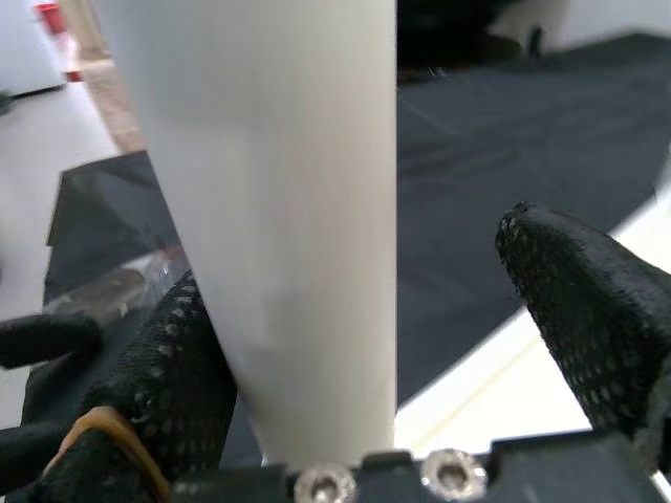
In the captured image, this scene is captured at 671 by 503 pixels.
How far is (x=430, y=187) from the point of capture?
397 mm

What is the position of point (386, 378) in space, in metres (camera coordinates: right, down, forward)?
(0.010, 0.026, 0.085)

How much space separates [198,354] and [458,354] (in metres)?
0.206

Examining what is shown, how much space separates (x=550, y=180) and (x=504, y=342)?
0.228m

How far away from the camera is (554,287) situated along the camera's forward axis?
0.077 m

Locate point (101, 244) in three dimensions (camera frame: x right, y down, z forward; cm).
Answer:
(-17.6, -0.2, 31.5)

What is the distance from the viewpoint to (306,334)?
65 millimetres

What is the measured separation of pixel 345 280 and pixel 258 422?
3.8 centimetres

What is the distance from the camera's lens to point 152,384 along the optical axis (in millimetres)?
60

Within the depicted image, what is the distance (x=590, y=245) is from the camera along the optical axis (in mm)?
72

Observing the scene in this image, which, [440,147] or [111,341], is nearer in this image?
[111,341]

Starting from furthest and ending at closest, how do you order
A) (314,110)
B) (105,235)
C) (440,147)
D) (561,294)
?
(440,147)
(105,235)
(561,294)
(314,110)

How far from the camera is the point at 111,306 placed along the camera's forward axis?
266 millimetres

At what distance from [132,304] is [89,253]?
7.4 centimetres

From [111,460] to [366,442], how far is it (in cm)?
5.0

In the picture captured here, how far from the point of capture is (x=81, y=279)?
11.30 inches

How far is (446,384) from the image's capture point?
0.762 ft

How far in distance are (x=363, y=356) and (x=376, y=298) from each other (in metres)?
0.011

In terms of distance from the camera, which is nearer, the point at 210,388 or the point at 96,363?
the point at 210,388

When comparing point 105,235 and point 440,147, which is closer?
point 105,235

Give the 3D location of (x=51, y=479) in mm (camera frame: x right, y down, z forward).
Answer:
(-36, 29, 53)

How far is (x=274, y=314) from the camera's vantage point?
0.062 metres

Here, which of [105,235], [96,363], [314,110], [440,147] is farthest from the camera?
[440,147]
